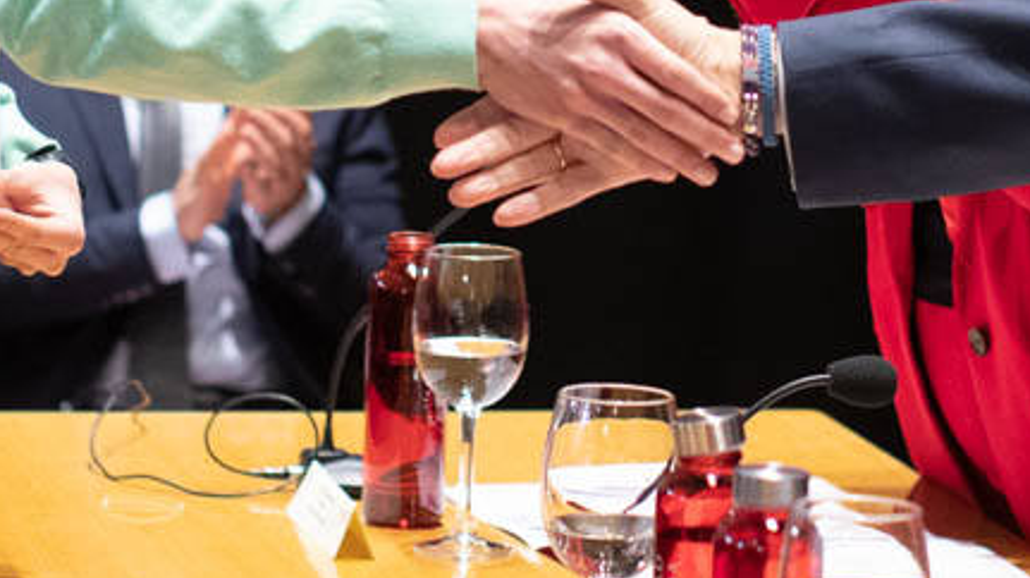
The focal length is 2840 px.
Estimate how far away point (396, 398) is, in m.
2.516
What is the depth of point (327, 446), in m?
2.762
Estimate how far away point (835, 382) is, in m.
2.125
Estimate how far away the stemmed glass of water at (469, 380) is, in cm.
232.0
